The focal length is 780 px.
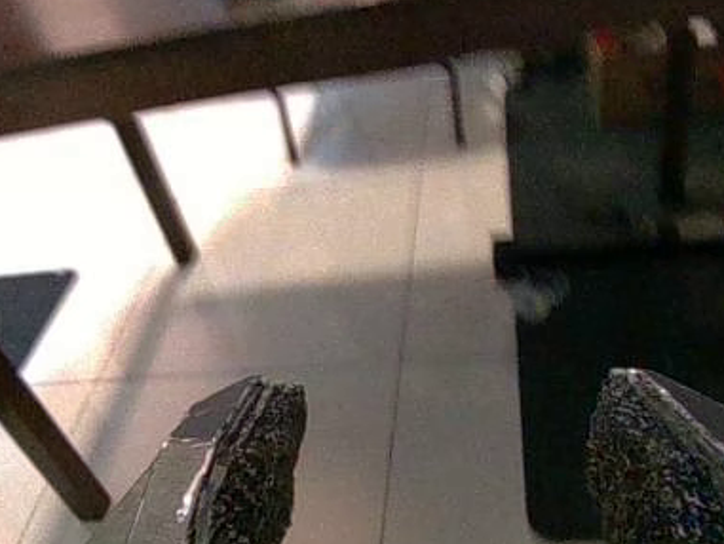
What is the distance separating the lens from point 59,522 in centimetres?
110.0

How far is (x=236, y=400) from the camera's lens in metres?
0.098

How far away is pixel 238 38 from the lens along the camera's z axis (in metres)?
0.612

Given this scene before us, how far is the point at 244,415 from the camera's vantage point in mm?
94

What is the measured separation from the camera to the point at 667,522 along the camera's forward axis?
0.272 ft

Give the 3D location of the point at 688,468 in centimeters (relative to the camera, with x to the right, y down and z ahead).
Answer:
(3.5, 2.1, 8.2)

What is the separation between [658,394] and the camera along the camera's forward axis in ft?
0.311

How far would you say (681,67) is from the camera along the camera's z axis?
4.008 feet

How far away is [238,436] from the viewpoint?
89 millimetres

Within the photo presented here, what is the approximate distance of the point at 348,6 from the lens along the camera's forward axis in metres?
0.592
